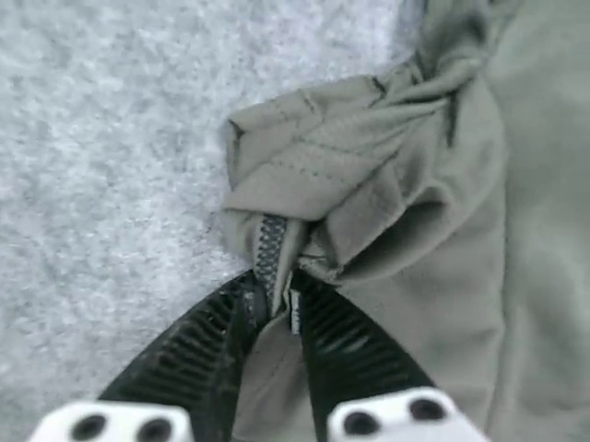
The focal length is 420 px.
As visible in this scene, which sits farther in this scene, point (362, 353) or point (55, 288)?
point (55, 288)

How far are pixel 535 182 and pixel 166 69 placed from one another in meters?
0.10

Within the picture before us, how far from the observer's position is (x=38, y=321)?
0.12 m

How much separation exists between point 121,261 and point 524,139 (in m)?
0.11

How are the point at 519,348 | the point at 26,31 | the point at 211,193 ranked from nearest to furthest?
the point at 26,31 → the point at 211,193 → the point at 519,348

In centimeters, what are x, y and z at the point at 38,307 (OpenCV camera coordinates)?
(-6.8, 2.5, 11.4)

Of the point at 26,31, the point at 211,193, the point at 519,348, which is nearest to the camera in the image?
the point at 26,31

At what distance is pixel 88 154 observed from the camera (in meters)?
0.10

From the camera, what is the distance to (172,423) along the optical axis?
0.07 metres

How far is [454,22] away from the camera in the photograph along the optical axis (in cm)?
9.4

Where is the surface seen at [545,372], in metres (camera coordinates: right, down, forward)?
(0.085, 0.052, 0.140)

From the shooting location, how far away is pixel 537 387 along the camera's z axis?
0.14 metres

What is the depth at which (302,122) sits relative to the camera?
10.0cm

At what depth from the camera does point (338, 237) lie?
11.0 centimetres

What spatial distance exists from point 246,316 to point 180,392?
3.3 centimetres

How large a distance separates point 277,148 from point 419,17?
4.4 cm

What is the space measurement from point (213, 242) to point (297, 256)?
2.3 cm

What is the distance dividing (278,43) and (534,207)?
0.08 metres

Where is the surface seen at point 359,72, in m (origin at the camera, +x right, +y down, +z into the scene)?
(0.016, -0.034, 0.100)

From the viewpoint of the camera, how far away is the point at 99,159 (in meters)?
0.10

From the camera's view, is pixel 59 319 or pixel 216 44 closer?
pixel 216 44

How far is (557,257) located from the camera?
12.5 centimetres

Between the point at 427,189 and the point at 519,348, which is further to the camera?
the point at 519,348
